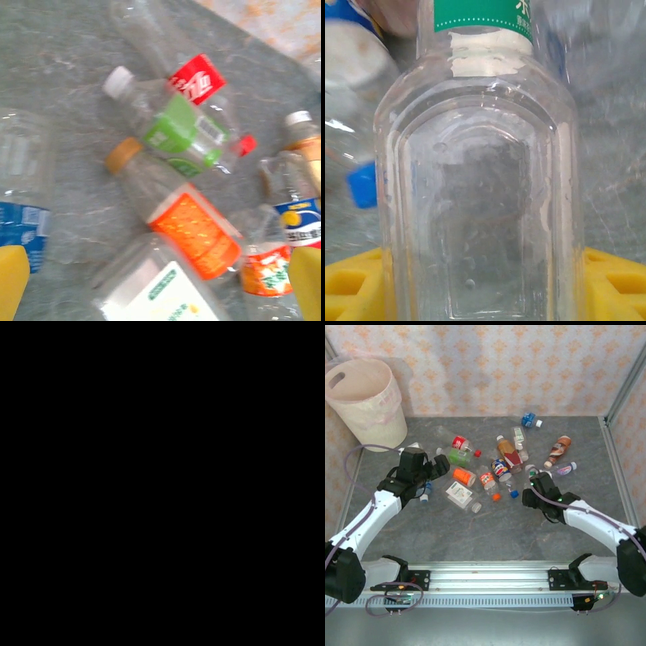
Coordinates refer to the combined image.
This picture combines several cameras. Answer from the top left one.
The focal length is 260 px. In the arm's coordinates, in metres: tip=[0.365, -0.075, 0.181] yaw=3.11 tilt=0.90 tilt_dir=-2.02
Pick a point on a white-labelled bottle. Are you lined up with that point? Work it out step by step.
White-labelled bottle: pixel (164, 294)
Where the gripper would land if it went straight down: (75, 257)
Gap right in the picture ≈ 0.063 m
Gap up in the picture ≈ -0.028 m
Picture right, in the arm's axes = (cos(yaw), sin(yaw)) = (cos(3.11), sin(3.11)) = (-1.000, 0.032)
Picture up, in the arm's axes = (-sin(yaw), cos(yaw)) = (-0.032, -1.000)
Move = gap right * picture right + gap up * picture up = 0.063 * (-1.000, 0.032) + (-0.028) * (-0.032, -1.000) = (-0.062, 0.030) m
New position = tip + move = (0.365, -0.075) + (-0.062, 0.030) = (0.303, -0.045) m
Distance to move = sqrt((-0.062)^2 + 0.030^2) = 0.069 m
Lined up (within 0.02 m)? 0.069 >= 0.02, so no
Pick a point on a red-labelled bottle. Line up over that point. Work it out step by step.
Red-labelled bottle: pixel (197, 79)
Where the gripper would land if it went straight down: (75, 257)
Gap right in the picture ≈ 0.101 m
Gap up in the picture ≈ 0.184 m
Picture right, in the arm's axes = (cos(yaw), sin(yaw)) = (cos(3.11), sin(3.11)) = (-1.000, 0.032)
Picture up, in the arm's axes = (-sin(yaw), cos(yaw)) = (-0.032, -1.000)
Move = gap right * picture right + gap up * picture up = 0.101 * (-1.000, 0.032) + 0.184 * (-0.032, -1.000) = (-0.107, -0.181) m
New position = tip + move = (0.365, -0.075) + (-0.107, -0.181) = (0.258, -0.256) m
Distance to move = sqrt((-0.107)^2 + (-0.181)^2) = 0.210 m
Lined up to begin with (within 0.02 m)? 0.210 >= 0.02, so no
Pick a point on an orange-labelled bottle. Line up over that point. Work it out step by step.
Orange-labelled bottle: pixel (194, 231)
Where the gripper would land if it went straight down: (75, 257)
Gap right in the picture ≈ 0.090 m
Gap up in the picture ≈ 0.022 m
Picture right, in the arm's axes = (cos(yaw), sin(yaw)) = (cos(3.11), sin(3.11)) = (-1.000, 0.032)
Picture up, in the arm's axes = (-sin(yaw), cos(yaw)) = (-0.032, -1.000)
Move = gap right * picture right + gap up * picture up = 0.090 * (-1.000, 0.032) + 0.022 * (-0.032, -1.000) = (-0.091, -0.019) m
New position = tip + move = (0.365, -0.075) + (-0.091, -0.019) = (0.274, -0.094) m
Distance to move = sqrt((-0.091)^2 + (-0.019)^2) = 0.093 m
Lined up to begin with (within 0.02 m)? 0.093 >= 0.02, so no
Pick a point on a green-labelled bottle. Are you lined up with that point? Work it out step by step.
Green-labelled bottle: pixel (178, 134)
Where the gripper would land if it went straight down: (75, 257)
Gap right in the picture ≈ 0.078 m
Gap up in the picture ≈ 0.116 m
Picture right, in the arm's axes = (cos(yaw), sin(yaw)) = (cos(3.11), sin(3.11)) = (-1.000, 0.032)
Picture up, in the arm's axes = (-sin(yaw), cos(yaw)) = (-0.032, -1.000)
Move = gap right * picture right + gap up * picture up = 0.078 * (-1.000, 0.032) + 0.116 * (-0.032, -1.000) = (-0.082, -0.114) m
New position = tip + move = (0.365, -0.075) + (-0.082, -0.114) = (0.283, -0.189) m
Distance to move = sqrt((-0.082)^2 + (-0.114)^2) = 0.140 m
Lined up (within 0.02 m)? 0.140 >= 0.02, so no
